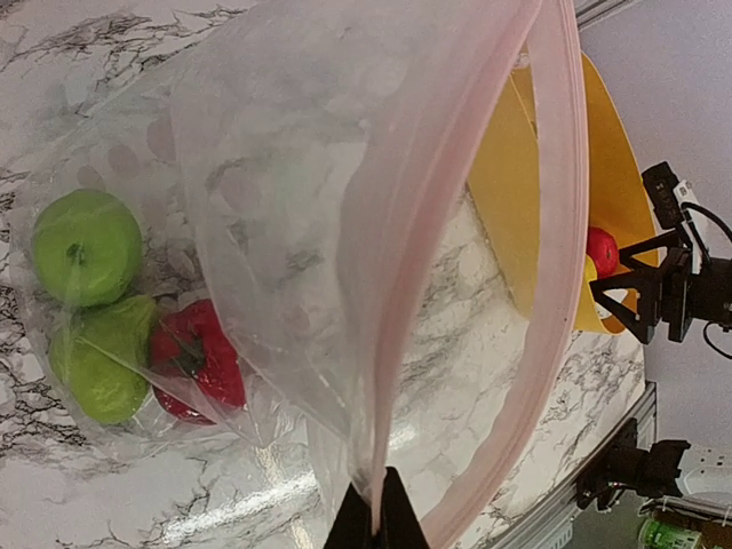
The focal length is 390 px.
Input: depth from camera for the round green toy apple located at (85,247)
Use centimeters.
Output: 19.0 cm.
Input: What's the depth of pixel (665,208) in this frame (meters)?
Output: 0.252 m.
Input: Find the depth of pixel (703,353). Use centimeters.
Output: 52.2 cm.
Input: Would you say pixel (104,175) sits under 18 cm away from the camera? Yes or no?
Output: No.
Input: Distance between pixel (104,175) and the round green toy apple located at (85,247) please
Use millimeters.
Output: 82 mm.
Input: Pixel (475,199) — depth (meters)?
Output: 0.387 m.
